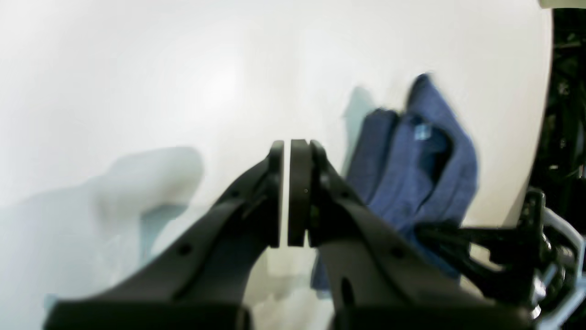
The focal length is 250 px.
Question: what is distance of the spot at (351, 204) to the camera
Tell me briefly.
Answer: Measured from the camera, the spot at (351, 204) is 8.1 centimeters away.

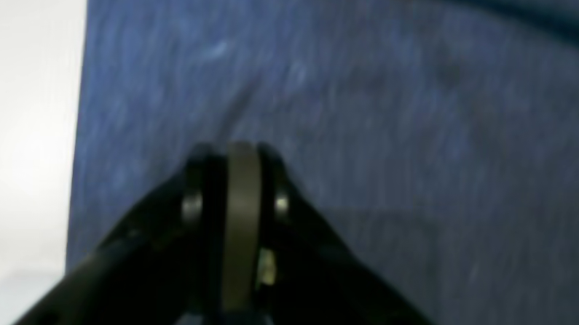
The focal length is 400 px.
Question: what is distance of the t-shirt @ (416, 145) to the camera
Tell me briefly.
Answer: Measured from the camera, the t-shirt @ (416, 145) is 15.6 centimeters away.

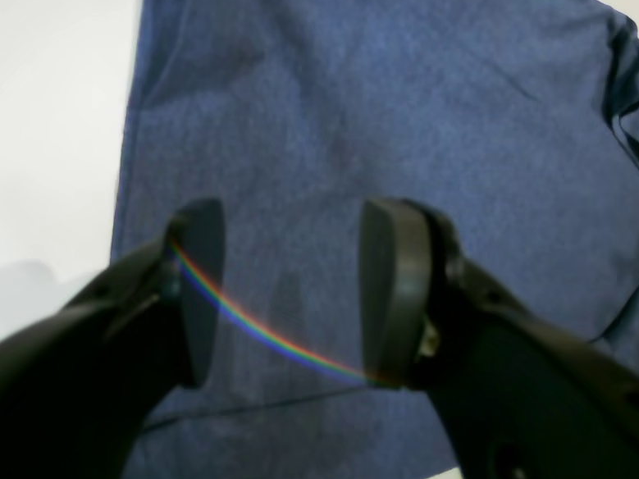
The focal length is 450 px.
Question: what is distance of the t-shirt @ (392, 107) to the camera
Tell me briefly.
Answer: Measured from the camera, the t-shirt @ (392, 107) is 27.2 centimeters away.

